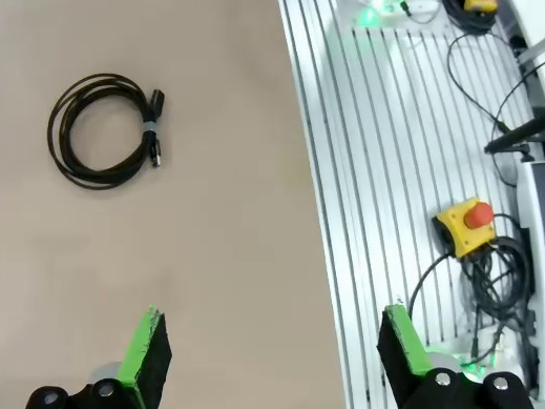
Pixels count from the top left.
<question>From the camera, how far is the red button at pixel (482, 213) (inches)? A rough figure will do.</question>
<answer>It's about 21in away.</answer>
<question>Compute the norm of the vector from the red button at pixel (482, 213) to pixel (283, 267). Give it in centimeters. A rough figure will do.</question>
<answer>Roughly 33cm.</answer>
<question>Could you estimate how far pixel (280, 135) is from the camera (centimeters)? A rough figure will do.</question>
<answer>Somewhere near 46cm.</answer>
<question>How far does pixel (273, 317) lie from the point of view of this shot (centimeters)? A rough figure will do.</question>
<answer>43cm.</answer>
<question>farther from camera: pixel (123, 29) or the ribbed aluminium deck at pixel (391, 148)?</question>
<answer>I think the ribbed aluminium deck at pixel (391, 148).</answer>
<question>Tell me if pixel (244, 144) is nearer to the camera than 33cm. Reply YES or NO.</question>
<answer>NO</answer>
